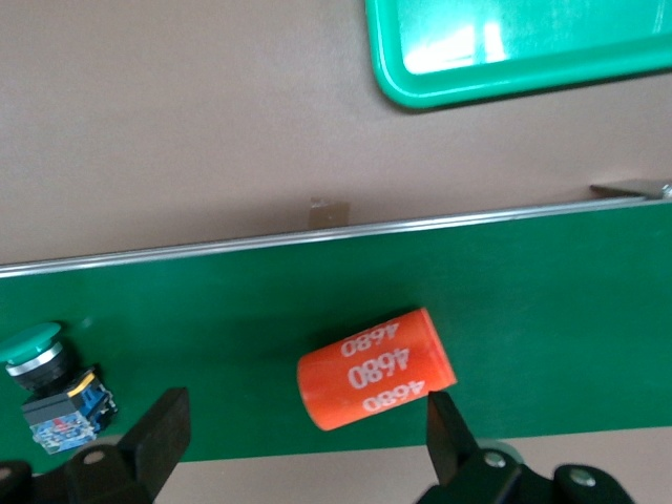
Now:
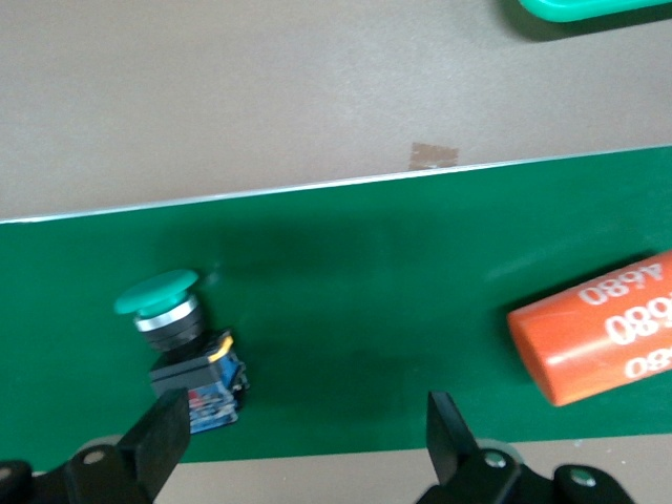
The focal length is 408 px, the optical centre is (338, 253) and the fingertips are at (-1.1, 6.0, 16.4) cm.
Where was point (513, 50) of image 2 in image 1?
[390, 122]
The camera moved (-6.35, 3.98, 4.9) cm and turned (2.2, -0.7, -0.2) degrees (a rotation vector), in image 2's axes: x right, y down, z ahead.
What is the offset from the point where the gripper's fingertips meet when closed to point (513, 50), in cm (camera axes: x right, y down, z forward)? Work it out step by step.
In image 1: (390, 122)
Lens distortion: small
Without the rotation = (390, 122) rotated by (-2.2, 0.7, 0.2) degrees = (395, 139)
Disparity in x = 395 - 513 = -118 px
Pixels from centre = 395 - 338 = 57 px
Depth = (focal length · move right - pixels from centre · move ahead) / disparity = (408 · (-6.35) - 57 · 4.9) / (-118) = (-2590.8 - 279.3) / (-118) = -2870.1 / (-118) = 24.3 cm
Right of the camera ≈ 10.6 cm
Down from the camera ≈ -12.2 cm
From the fingertips = (right, down, depth) - fingertips = (10.6, -12.2, 24.3) - (-1.1, 6.0, 16.4) = (11.7, -18.2, 7.9) cm
Would the fingertips close on that exact spot? no
